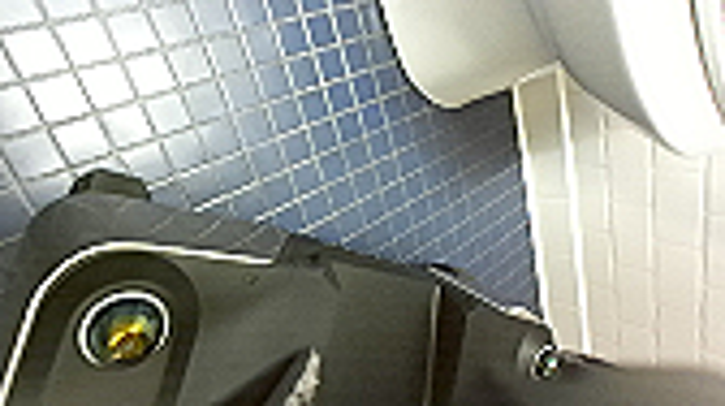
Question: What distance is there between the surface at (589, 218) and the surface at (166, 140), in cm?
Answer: 86.0 centimetres.

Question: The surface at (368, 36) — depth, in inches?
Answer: 25.6 inches.

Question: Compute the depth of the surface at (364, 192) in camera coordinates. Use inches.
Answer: 27.2 inches.

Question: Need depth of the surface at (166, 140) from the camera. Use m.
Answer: 0.504 metres.

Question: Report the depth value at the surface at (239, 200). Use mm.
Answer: 569 millimetres.

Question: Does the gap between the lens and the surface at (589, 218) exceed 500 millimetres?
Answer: Yes.

